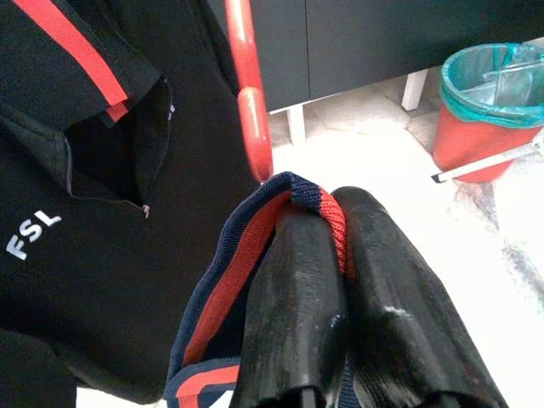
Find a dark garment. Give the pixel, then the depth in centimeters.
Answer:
(213, 297), 10.6 centimeters

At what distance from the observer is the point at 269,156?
0.10 meters

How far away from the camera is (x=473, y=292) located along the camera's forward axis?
2.465 ft

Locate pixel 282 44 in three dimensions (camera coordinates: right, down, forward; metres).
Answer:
(0.022, -0.328, 0.734)

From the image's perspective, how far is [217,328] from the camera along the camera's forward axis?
0.11 metres

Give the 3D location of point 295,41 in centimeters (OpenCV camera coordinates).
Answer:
(4.9, -33.7, 73.7)

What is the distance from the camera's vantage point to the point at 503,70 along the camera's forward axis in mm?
707

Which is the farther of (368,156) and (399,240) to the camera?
(368,156)

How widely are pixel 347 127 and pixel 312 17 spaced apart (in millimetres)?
455

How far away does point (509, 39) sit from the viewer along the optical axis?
0.89m

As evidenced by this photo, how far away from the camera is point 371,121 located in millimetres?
1113

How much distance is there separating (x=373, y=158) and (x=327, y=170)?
0.14 metres

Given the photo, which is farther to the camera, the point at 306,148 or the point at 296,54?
the point at 306,148

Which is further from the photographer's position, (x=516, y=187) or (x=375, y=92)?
(x=375, y=92)

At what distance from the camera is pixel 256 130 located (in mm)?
94

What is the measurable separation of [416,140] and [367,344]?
1.08 m

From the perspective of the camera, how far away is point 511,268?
774 mm
